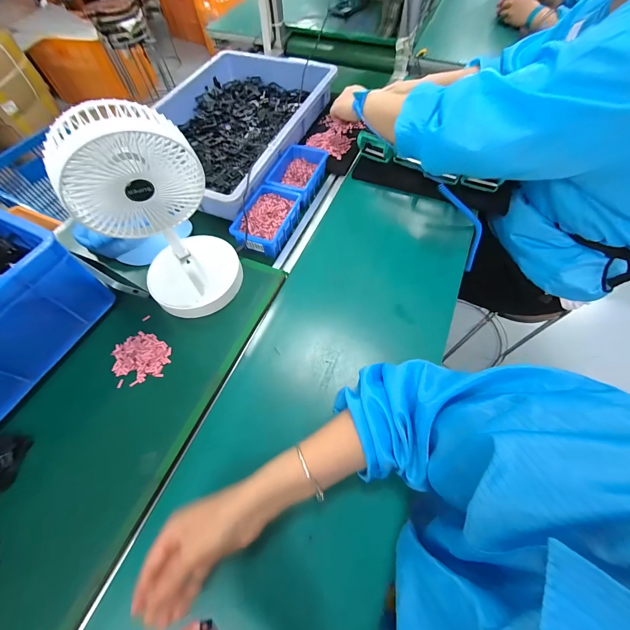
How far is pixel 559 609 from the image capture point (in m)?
0.149

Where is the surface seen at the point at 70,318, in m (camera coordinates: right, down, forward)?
(-0.387, 0.005, 0.458)

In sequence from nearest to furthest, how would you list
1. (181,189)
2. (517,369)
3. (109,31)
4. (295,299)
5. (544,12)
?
(517,369), (181,189), (295,299), (544,12), (109,31)

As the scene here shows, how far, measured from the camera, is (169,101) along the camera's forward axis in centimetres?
80.9

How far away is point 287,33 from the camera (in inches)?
41.73

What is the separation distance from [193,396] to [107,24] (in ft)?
8.711

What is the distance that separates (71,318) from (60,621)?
0.375m

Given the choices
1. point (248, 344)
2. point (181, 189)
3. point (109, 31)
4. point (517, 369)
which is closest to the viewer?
point (517, 369)

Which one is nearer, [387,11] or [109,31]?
[387,11]

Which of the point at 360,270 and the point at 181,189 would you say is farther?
the point at 360,270

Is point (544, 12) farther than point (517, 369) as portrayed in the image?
Yes

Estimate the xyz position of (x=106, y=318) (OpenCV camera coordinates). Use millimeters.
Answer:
(-360, 6, 499)

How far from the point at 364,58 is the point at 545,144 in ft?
2.993

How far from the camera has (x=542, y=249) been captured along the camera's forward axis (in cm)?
62.7

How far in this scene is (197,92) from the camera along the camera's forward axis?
0.835 meters

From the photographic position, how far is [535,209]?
0.623 metres

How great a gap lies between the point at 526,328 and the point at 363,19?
1.344 m

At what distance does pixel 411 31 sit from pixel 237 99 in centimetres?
56.0

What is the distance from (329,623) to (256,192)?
27.12 inches

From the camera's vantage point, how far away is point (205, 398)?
1.426 feet

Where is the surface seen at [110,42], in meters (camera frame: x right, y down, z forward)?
(-1.341, -1.782, 1.895)

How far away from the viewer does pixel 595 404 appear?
206 mm

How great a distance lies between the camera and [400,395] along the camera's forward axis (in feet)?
1.120
